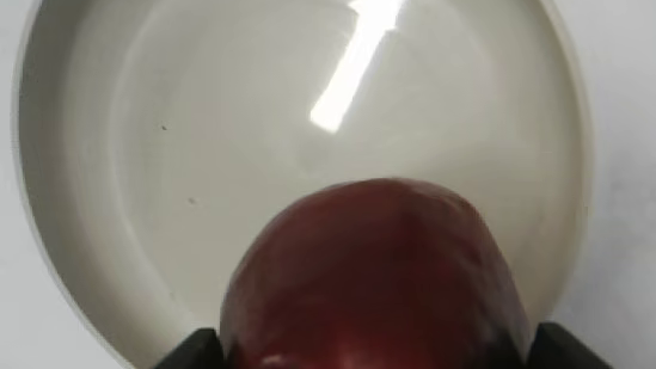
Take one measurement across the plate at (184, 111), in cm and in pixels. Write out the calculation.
True size ~ 21.8 cm
Edges: (22, 179), (588, 179)
Apparent size = 588 - 22 = 566 px
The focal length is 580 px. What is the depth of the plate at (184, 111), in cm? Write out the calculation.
Distance = focal length * true size / apparent size = 580 * 21.8 / 566 = 22.3 cm
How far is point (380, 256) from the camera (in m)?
0.11
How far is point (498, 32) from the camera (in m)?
0.20
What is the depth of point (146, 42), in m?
0.23
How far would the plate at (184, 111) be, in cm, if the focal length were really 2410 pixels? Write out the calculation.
Distance = focal length * true size / apparent size = 2410 * 21.8 / 566 = 92.8 cm
